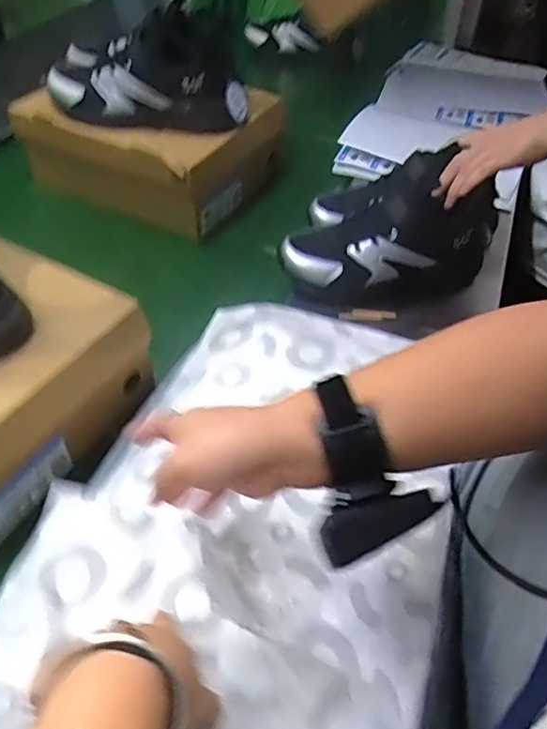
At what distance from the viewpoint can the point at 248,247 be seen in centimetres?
78.6

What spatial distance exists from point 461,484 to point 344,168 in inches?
22.19

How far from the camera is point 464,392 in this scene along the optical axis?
0.329 metres

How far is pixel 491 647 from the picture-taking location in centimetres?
40.5

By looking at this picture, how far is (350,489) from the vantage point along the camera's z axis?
34.2 centimetres

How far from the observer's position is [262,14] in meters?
1.138

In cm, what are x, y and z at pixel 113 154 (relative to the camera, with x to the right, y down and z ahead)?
(-19.6, -25.8, 71.8)

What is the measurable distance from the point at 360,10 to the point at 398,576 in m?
0.972

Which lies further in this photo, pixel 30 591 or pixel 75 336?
pixel 75 336

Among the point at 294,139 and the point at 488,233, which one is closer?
the point at 488,233

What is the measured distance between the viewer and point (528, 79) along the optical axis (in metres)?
0.996

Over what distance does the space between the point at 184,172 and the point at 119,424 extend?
0.303 metres

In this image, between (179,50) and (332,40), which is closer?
(179,50)

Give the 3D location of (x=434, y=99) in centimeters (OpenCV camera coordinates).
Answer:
(27.9, -45.7, 99.1)

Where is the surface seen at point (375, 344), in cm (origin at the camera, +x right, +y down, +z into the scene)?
(10.1, -2.0, 57.6)

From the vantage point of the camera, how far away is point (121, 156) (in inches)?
28.08

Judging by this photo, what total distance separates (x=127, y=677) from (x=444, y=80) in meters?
0.997

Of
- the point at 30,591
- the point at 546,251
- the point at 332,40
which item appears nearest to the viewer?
the point at 30,591

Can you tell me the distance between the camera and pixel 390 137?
956 mm

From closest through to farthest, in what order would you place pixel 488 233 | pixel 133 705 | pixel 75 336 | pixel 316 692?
1. pixel 133 705
2. pixel 316 692
3. pixel 75 336
4. pixel 488 233

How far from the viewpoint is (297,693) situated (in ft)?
1.185

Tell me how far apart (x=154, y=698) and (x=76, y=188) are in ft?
2.254

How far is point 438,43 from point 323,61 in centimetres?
21.8
